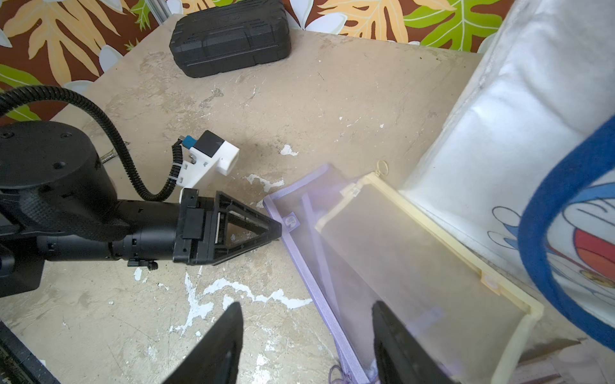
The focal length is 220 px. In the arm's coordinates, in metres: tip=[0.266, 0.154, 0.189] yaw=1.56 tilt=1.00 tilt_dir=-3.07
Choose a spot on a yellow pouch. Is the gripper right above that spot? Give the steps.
Yellow pouch: pixel (415, 260)
Going straight down, the gripper lands at: (325, 323)
Gap right in the image: about 0.111 m
Gap up in the image: about 0.063 m
Image right, in the arm's axes = (cos(yaw), sin(yaw)) = (cos(1.56), sin(1.56)) = (0.011, 1.000)
Image up, in the arm's axes = (-sin(yaw), cos(yaw)) = (-1.000, 0.011)
Move = gap right * image right + gap up * image up = 0.111 * (0.011, 1.000) + 0.063 * (-1.000, 0.011) = (-0.062, 0.112) m
New position = tip + move = (0.266, 0.154) + (-0.062, 0.112) = (0.204, 0.266) m
Length of the move = sqrt((-0.062)^2 + 0.112^2) = 0.128 m
Lined up (within 0.02 m)? 0.128 >= 0.02, so no
